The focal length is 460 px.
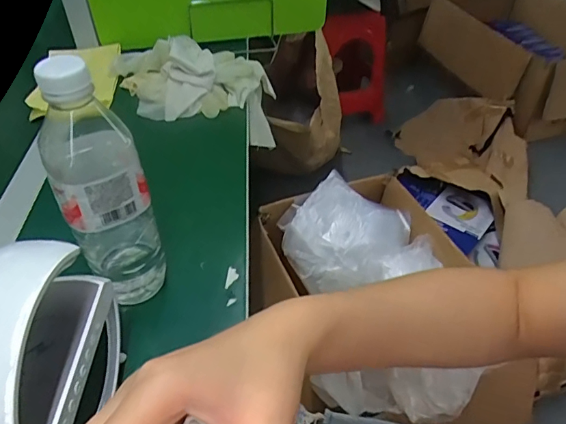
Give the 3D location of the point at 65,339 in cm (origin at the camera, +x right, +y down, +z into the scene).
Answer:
(-14.6, 8.6, 30.5)

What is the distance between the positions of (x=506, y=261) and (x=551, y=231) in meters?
0.133

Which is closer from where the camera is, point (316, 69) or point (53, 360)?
point (53, 360)

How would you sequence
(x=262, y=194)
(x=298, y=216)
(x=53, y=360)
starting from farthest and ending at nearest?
(x=262, y=194), (x=298, y=216), (x=53, y=360)

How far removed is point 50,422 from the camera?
0.266m

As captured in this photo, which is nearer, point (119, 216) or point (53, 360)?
point (53, 360)

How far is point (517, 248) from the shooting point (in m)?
1.207

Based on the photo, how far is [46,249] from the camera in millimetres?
294

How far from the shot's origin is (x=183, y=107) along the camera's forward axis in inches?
25.48

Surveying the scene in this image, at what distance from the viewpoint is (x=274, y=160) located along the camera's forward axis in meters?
1.495

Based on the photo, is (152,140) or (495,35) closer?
(152,140)

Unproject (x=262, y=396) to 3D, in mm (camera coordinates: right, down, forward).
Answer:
(-9, 79, 196)

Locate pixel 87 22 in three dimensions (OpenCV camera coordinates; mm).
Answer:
(-312, -302, 724)

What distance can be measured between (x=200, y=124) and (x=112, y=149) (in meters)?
0.279

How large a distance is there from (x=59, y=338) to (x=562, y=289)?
0.346 metres

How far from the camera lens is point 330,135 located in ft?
4.592

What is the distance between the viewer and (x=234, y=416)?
0.626 ft

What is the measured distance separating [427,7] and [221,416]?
1.969 meters

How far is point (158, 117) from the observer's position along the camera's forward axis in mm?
637

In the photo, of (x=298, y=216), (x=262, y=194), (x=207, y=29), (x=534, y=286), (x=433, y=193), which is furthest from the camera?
(x=262, y=194)

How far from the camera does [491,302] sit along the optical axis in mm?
326

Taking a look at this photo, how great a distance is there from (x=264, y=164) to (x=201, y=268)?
44.09 inches

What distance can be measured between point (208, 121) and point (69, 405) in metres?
0.434
